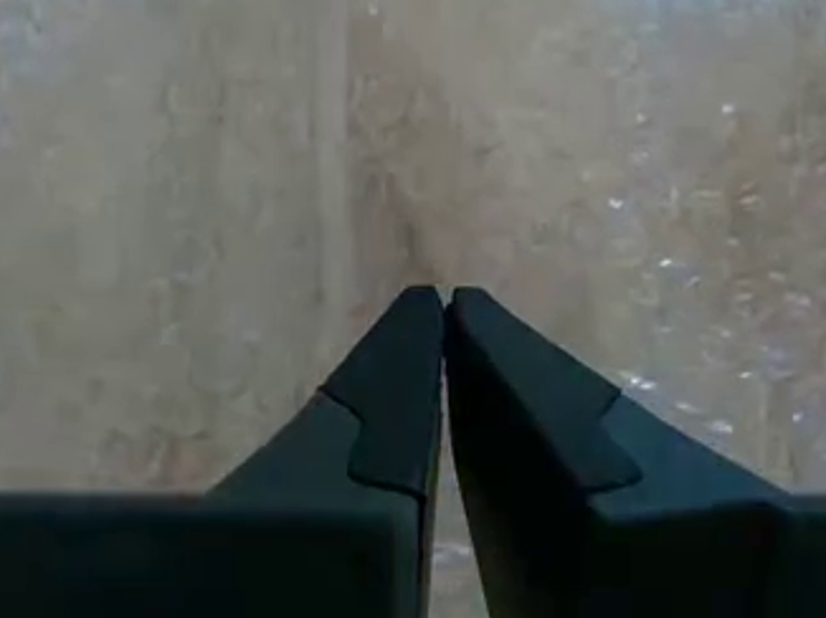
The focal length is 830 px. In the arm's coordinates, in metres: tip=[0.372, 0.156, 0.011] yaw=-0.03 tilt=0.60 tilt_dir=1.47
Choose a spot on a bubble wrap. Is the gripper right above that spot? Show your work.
Bubble wrap: pixel (637, 29)
Spot straight below the gripper: (443, 347)
Offset right in the picture ≈ 0.039 m
Offset up in the picture ≈ 0.061 m
Picture right, in the arm's axes = (cos(yaw), sin(yaw)) = (cos(-0.03), sin(-0.03)) = (1.000, -0.030)
Picture up, in the arm's axes = (-sin(yaw), cos(yaw)) = (0.030, 1.000)
Move = offset right * picture right + offset up * picture up = 0.039 * (1.000, -0.030) + 0.061 * (0.030, 1.000) = (0.041, 0.060) m
New position = tip + move = (0.372, 0.156) + (0.041, 0.060) = (0.413, 0.216) m
Length of the move = sqrt(0.041^2 + 0.060^2) = 0.073 m
Lined up (within 0.02 m)? 0.073 >= 0.02, so no
